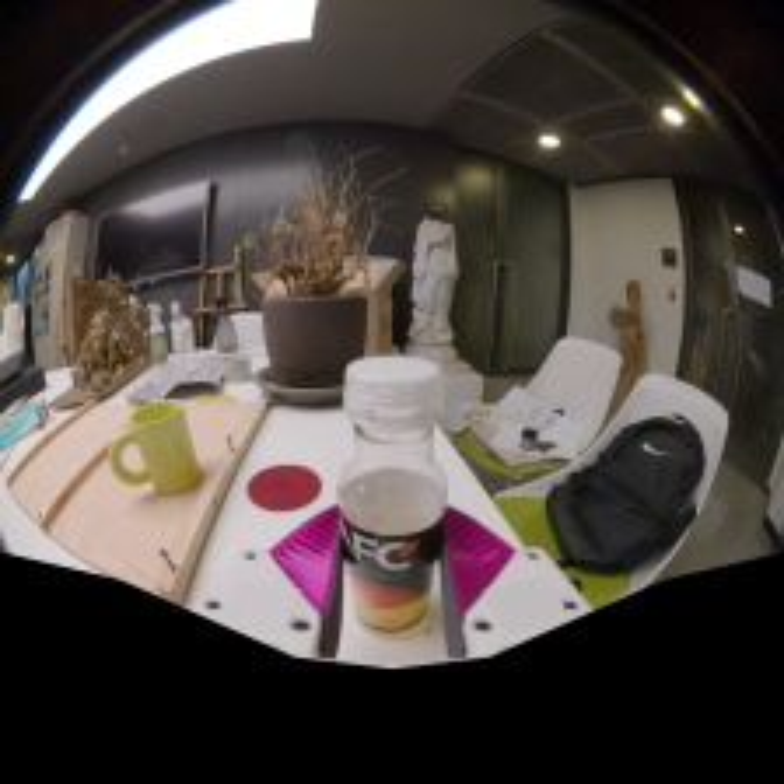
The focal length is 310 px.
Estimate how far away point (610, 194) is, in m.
2.39
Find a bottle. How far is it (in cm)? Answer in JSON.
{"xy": [393, 491], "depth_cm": 10.1}
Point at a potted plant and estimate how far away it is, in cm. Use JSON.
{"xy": [313, 253], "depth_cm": 58.7}
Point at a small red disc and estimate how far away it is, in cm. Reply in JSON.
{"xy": [281, 488], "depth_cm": 32.9}
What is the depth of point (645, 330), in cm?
246.6
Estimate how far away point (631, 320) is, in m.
2.37
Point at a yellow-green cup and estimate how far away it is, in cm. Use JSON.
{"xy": [159, 432], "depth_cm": 25.8}
